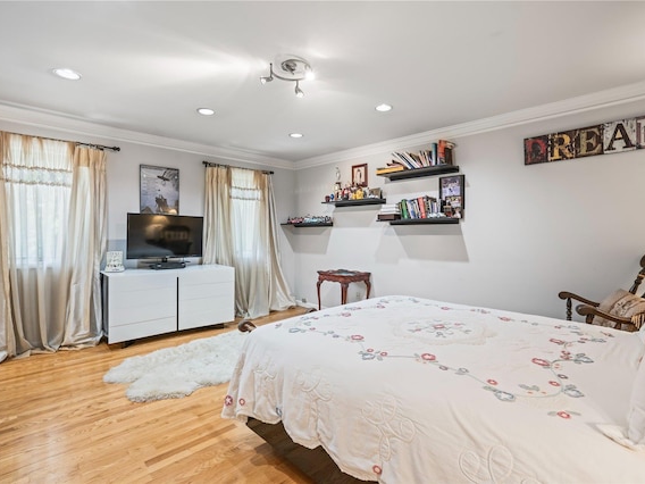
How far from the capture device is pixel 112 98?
3.08 metres

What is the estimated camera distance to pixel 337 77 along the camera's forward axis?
2621 mm

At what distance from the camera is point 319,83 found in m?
2.72

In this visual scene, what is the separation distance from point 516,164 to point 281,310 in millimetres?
3789

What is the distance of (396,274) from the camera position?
4364 millimetres

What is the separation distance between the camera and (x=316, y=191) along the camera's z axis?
5441mm

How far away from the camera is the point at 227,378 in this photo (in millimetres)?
2930

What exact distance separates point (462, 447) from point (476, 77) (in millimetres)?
2552

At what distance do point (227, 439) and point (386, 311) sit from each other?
1311 mm

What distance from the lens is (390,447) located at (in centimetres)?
125

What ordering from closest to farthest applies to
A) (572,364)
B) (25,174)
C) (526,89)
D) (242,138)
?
(572,364) < (526,89) < (25,174) < (242,138)

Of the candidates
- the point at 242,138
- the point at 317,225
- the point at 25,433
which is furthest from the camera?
the point at 317,225

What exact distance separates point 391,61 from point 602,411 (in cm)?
226

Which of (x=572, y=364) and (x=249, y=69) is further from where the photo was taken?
(x=249, y=69)

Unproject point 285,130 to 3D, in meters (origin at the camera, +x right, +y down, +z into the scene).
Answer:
(-0.42, -1.29, 3.97)

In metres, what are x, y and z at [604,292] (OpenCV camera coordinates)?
(2.43, 0.43, 2.90)

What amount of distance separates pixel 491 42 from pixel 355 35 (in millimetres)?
854

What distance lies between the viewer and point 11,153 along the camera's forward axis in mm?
3422

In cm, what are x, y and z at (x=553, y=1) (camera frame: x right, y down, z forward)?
(120, -124, 175)

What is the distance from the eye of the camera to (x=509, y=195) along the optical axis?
3.43 m

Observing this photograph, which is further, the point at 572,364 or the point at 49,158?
the point at 49,158

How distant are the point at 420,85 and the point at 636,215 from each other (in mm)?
2049

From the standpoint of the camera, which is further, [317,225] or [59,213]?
[317,225]
